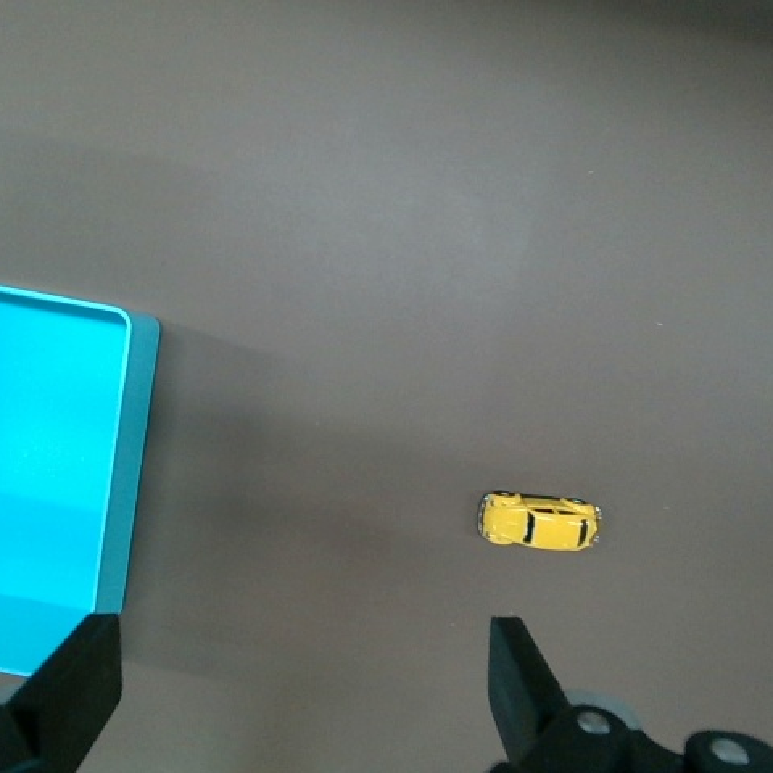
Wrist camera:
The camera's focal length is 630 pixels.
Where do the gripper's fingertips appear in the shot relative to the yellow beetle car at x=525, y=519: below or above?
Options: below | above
below
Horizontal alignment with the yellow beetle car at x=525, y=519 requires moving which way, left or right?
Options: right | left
right
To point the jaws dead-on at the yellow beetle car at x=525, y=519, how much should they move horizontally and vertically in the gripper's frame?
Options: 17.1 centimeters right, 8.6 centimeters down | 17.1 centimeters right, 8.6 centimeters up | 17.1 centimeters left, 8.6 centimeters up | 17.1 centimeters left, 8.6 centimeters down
17.1 centimeters right, 8.6 centimeters down
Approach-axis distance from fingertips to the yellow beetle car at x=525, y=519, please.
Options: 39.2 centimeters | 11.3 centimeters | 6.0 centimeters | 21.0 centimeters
39.2 centimeters
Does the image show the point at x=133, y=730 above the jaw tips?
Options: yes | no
no
